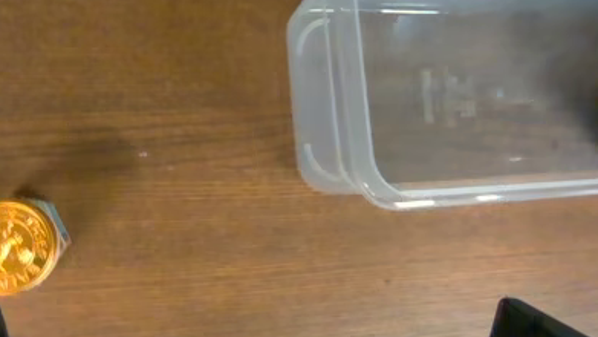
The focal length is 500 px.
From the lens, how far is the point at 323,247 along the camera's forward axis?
296mm

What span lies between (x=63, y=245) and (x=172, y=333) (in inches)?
2.90

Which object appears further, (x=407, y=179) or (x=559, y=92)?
(x=559, y=92)

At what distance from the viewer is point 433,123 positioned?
0.328 metres

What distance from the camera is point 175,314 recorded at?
264 mm

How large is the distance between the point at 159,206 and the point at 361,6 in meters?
0.175

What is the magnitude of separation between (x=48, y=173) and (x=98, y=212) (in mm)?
33

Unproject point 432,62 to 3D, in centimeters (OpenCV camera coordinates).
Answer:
(8.6, -7.0, 33.1)

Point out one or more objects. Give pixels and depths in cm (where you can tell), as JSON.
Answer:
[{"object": "gold-lidded jar", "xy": [8, 248], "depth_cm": 19.3}, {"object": "container", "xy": [377, 106]}]

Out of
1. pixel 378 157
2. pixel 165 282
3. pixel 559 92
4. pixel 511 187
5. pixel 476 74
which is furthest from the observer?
pixel 559 92

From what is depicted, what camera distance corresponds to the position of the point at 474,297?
329mm

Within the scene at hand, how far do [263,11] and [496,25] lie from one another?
0.545 feet

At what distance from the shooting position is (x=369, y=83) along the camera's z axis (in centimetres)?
31.5

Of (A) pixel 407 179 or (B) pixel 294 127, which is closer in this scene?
(B) pixel 294 127

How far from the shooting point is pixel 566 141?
363 millimetres

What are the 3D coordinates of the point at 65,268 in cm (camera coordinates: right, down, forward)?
(-12.1, 5.2, 24.7)

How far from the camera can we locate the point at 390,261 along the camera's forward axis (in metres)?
0.311

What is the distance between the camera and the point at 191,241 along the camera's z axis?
0.888ft
